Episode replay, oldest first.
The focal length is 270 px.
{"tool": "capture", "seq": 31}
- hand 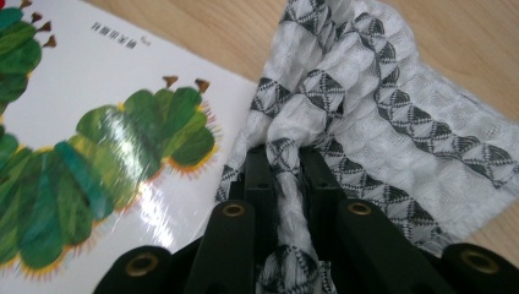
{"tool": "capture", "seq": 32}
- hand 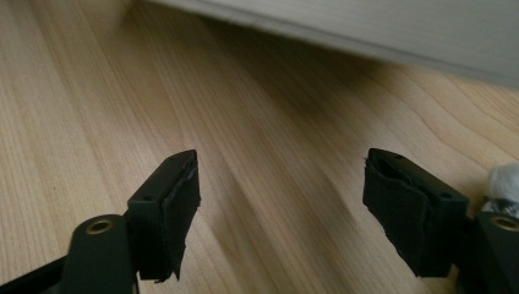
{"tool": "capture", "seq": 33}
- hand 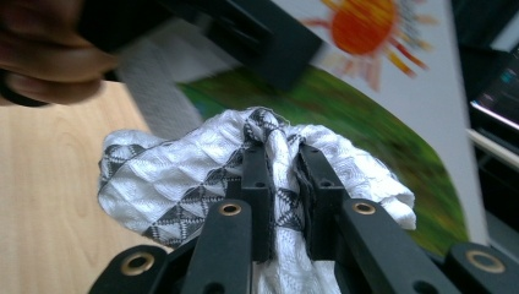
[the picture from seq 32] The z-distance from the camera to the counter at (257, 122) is 13.3 cm.
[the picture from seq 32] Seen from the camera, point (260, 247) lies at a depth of 11.2 cm.
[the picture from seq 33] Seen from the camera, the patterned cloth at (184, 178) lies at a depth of 9.8 cm.
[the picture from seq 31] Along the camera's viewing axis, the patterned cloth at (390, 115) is 10.1 cm out.
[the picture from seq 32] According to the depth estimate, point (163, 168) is 7.9 cm from the camera.
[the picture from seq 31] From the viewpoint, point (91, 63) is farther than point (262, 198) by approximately 5.7 cm.
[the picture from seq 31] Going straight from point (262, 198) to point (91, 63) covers 11.3 cm.
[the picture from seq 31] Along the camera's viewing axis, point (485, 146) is 9.3 cm out.
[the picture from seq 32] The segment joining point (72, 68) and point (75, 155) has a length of 5.7 cm.
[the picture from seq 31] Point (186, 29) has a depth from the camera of 13.8 cm.
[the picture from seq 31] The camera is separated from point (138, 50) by 13.2 cm.
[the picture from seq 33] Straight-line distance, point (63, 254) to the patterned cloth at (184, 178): 17.6 cm.
